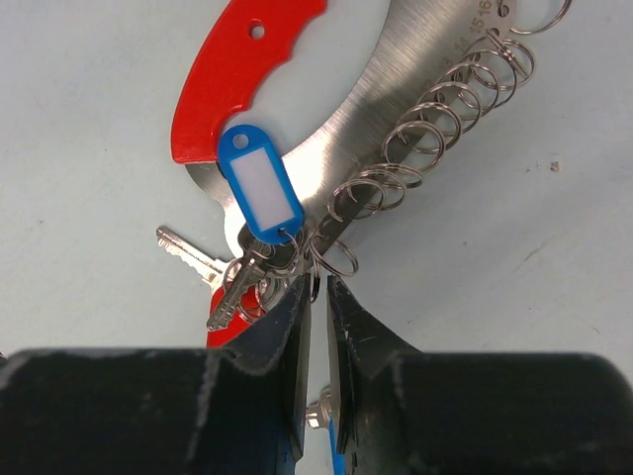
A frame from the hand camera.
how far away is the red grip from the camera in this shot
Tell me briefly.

Maybe 15 centimetres.

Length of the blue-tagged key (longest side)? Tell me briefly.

5 centimetres.

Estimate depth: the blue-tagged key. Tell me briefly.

15 centimetres, roughly.

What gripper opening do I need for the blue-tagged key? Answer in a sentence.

It measures about 2 centimetres.

